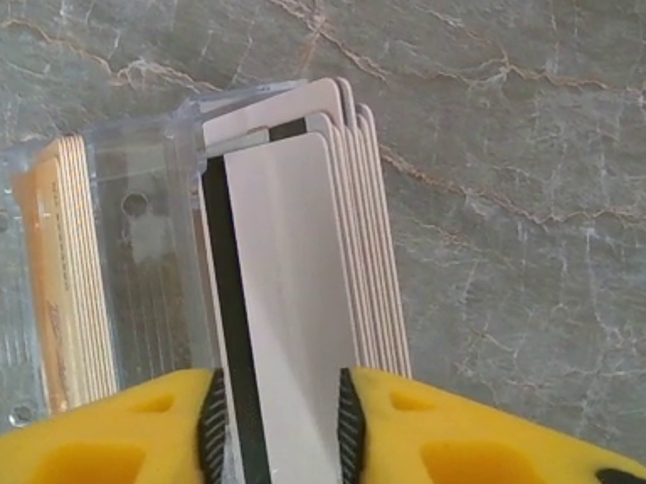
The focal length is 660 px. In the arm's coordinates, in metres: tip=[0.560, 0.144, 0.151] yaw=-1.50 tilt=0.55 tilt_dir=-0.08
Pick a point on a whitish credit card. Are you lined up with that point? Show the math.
Whitish credit card: at (300, 273)
Where the gripper would land: (267, 352)
Offset right in the picture ≈ 0.005 m
Offset up in the picture ≈ 0.015 m
Picture right, in the arm's axes = (cos(yaw), sin(yaw)) = (cos(-1.50), sin(-1.50)) = (0.071, -0.997)
Picture up, in the arm's axes = (-sin(yaw), cos(yaw)) = (0.997, 0.071)
Move = offset right × picture right + offset up × picture up = 0.005 × (0.071, -0.997) + 0.015 × (0.997, 0.071) = (0.015, -0.004) m
New position = tip + move = (0.560, 0.144) + (0.015, -0.004) = (0.575, 0.140) m
Distance to move = √(0.015² + (-0.004)²) = 0.016 m
Lined up (within 0.02 m)? 0.016 < 0.02, so yes
